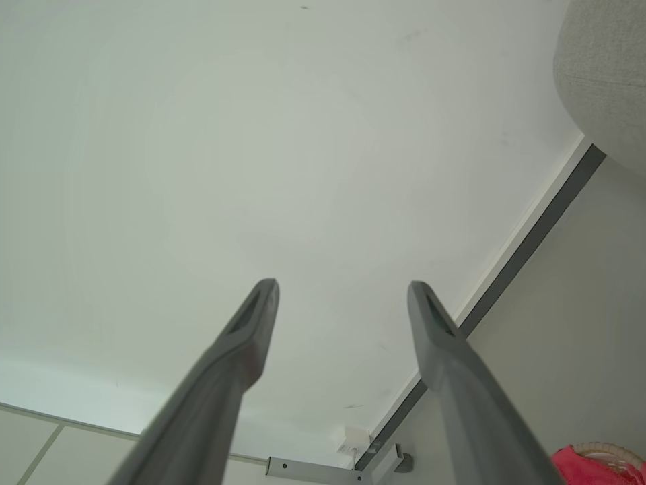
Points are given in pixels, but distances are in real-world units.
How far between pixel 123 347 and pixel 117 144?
1.779ft

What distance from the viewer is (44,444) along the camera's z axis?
73.8 centimetres

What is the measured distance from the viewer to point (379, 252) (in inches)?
27.82

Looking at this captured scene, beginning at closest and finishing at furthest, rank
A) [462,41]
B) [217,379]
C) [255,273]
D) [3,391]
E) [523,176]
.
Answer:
[217,379]
[462,41]
[523,176]
[255,273]
[3,391]

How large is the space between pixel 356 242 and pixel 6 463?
91.2 centimetres

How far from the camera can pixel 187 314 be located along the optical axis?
2.672ft

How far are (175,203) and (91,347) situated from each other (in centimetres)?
51.9

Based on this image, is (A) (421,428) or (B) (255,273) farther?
(A) (421,428)

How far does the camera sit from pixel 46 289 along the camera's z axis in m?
0.787

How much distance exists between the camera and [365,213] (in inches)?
26.20

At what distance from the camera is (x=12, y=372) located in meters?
0.915

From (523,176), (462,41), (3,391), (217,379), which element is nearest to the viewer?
(217,379)

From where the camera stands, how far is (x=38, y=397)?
88.7 centimetres

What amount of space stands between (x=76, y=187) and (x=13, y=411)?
60.6 centimetres

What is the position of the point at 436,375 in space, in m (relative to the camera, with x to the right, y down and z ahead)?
(0.028, 0.033, 0.078)

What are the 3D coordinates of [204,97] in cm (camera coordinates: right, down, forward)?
(-19.9, -24.2, 58.1)

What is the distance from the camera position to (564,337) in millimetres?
552

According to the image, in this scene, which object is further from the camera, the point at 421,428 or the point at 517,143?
the point at 421,428

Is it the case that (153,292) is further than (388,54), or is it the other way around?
(153,292)

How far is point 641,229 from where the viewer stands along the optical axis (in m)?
0.480

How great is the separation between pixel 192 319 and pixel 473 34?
822 mm

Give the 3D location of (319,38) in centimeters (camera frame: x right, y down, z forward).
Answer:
(-0.6, -31.6, 53.0)

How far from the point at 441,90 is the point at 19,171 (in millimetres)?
792
